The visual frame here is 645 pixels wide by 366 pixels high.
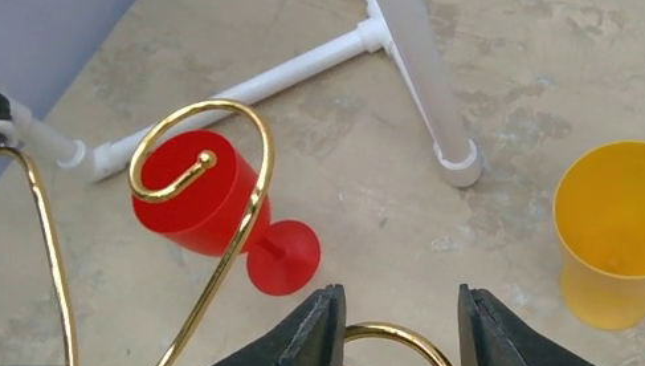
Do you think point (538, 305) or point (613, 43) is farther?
point (613, 43)

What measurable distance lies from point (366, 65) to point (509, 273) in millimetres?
275

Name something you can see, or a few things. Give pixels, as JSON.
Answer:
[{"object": "yellow glass", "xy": [631, 227]}]

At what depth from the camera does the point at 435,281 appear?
19.46 inches

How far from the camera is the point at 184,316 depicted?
0.572 m

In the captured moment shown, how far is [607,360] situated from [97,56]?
2.263 ft

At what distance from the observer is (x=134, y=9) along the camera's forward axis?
0.797 meters

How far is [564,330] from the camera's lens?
437mm

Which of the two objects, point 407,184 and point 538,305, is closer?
point 538,305

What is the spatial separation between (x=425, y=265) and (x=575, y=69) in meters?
0.240

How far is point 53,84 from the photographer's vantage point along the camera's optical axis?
787 millimetres

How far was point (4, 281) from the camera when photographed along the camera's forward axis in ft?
2.210

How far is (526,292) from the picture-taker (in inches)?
18.13

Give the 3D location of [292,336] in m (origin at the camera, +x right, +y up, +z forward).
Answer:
(-0.005, -0.027, 0.102)

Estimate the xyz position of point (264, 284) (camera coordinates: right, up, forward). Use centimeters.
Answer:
(-5.2, -9.4, 54.9)

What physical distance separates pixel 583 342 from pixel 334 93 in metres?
0.349

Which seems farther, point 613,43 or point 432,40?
point 613,43

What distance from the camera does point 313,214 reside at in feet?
1.861
